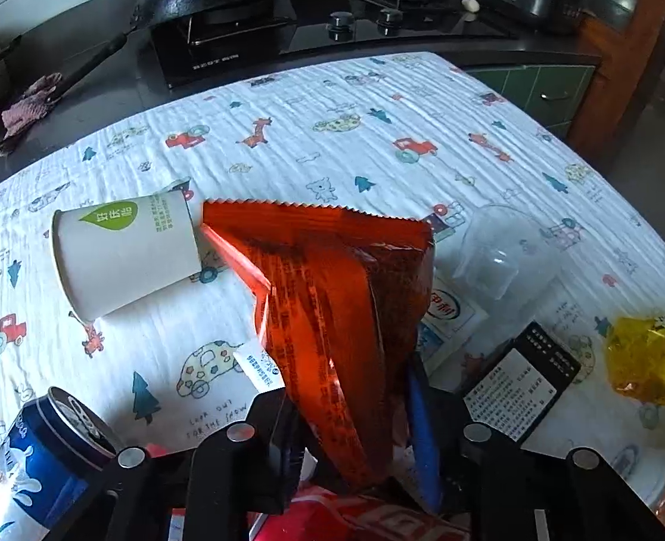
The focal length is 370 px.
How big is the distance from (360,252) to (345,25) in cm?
60.4

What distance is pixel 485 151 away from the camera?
0.32 metres

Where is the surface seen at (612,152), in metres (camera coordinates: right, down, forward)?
(0.970, -0.415, 0.961)

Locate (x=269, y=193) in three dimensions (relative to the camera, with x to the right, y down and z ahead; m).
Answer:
(-0.048, -0.058, 0.272)

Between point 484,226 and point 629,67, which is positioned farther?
point 629,67

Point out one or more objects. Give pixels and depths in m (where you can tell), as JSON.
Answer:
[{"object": "blue can", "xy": [23, 487]}, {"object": "orange snack bag", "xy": [333, 314], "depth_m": 0.091}, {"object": "black packet", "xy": [524, 392], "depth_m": 0.165}, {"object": "clear plastic cup", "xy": [500, 254]}, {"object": "white paper cup", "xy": [124, 254], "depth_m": 0.176}]

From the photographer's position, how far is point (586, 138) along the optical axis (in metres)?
0.93

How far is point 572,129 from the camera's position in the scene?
37.58 inches

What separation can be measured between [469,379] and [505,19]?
976mm

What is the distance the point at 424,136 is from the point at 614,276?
0.698 ft

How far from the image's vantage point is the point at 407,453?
0.487 ft

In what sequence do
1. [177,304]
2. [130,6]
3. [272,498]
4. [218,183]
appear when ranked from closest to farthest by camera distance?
[272,498], [177,304], [218,183], [130,6]

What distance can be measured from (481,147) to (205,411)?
1.051ft

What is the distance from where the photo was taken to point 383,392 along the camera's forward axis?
95 mm

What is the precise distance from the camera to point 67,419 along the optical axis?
0.12 metres

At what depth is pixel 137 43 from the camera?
21.91 inches

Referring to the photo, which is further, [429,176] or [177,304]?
[429,176]

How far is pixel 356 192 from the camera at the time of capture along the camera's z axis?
0.898 feet
